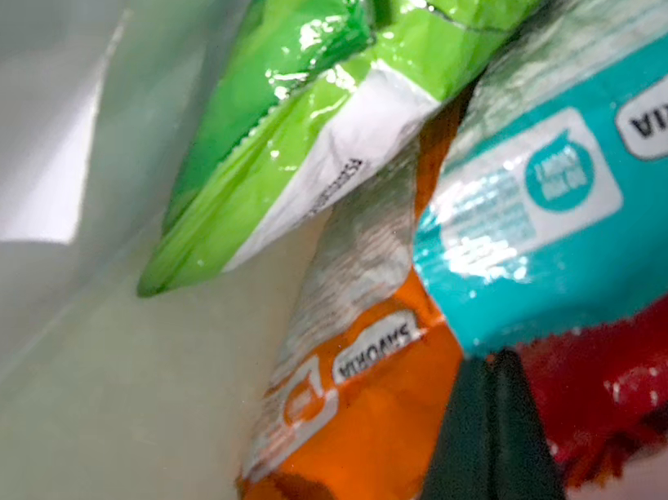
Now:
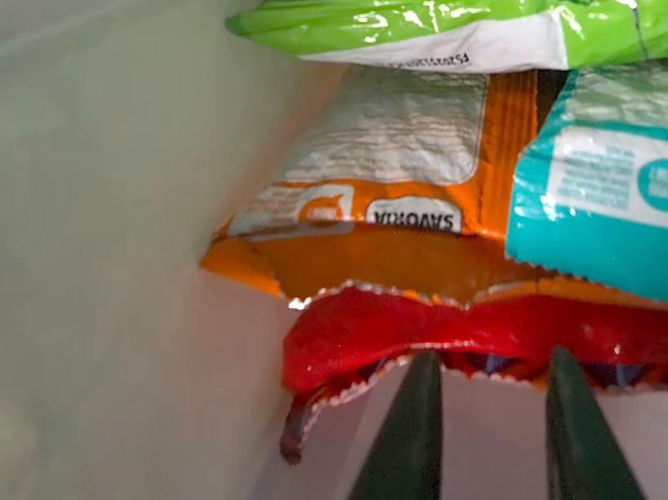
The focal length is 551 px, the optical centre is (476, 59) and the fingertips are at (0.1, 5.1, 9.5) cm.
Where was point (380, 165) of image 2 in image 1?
[337, 314]
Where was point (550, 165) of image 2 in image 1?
[441, 238]
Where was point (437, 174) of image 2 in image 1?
[383, 287]
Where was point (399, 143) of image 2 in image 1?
[347, 278]
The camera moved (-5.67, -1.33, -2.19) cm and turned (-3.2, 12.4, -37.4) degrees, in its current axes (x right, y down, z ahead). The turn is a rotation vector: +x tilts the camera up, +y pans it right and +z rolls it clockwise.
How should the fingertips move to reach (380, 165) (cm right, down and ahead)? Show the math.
Same point in image 1: (337, 314)
Lens distortion: small
Corrected for the turn = (337, 314) rotated by (3.2, -12.4, 37.4) degrees = (79, 118)
Disparity in x = 79 − 380 = -301 px
Pixels from centre = 79 − 476 = -397 px
Depth = (focal length × move right − pixels from centre × move ahead) ÷ disparity = (551 × (-5.67) − (-397) × (-2.19)) ÷ (-301) = (-3124.17 − 869.43) ÷ (-301) = -3993.6 ÷ (-301) = 13.3 cm
Right of the camera ≈ -2.3 cm
Down from the camera ≈ 2.4 cm
Offset = (right, down, depth) − fingertips = (-2.3, 2.4, 13.3) − (0.1, 5.1, 9.5) = (-2.4, -2.7, 3.8) cm
Is that point where the fingertips would close? no
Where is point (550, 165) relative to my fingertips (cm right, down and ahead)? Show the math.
Same point in image 1: (441, 238)
Lens distortion: small
Corrected for the turn = (441, 238) rotated by (3.2, -12.4, 37.4) degrees = (229, 117)
Disparity in x = 229 − 550 = -321 px
Pixels from centre = 229 − 476 = -247 px
Depth = (focal length × move right − pixels from centre × move ahead) ÷ disparity = (551 × (-5.67) − (-247) × (-2.19)) ÷ (-321) = (-3124.17 − 540.93) ÷ (-321) = -3665.1 ÷ (-321) = 11.4 cm
Right of the camera = (x − centre x) × depth ÷ focal length = (550 − 476) × 11.4 ÷ 551 = 1.5 cm
Down from the camera = (y − centre y) × depth ÷ focal length = (165 − 59) × 11.4 ÷ 551 = 2.2 cm
Offset = (right, down, depth) − fingertips = (1.5, 2.2, 11.4) − (0.1, 5.1, 9.5) = (1.4, -2.9, 1.9) cm
Is that point where the fingertips would close? no
